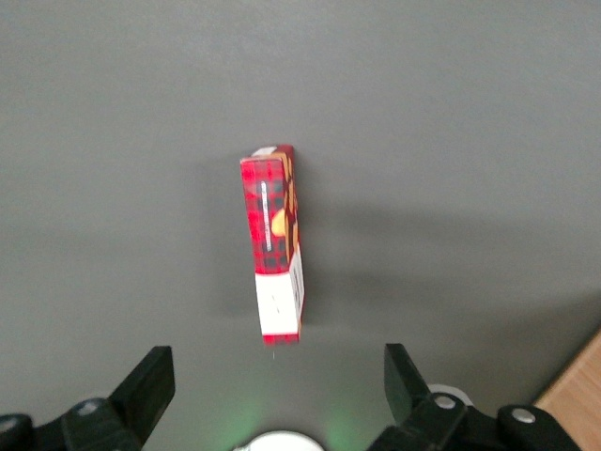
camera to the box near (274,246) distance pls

37.7 cm

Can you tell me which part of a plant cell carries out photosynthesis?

The chloroplast

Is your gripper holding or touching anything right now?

No, your gripper is open and isn't holding anything.

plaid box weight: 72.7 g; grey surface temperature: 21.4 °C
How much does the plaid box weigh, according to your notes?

The plaid box weighs 72.7 g.

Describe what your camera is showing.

A narrow red and white box with a plaid pattern lies on a plain grey surface, with black gripper fingers at the bottom and a bit of wood in the lower right corner.

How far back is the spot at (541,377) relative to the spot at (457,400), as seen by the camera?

43.5 cm

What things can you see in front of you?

A box, a grey surface, gripper fingers, a wooden edge

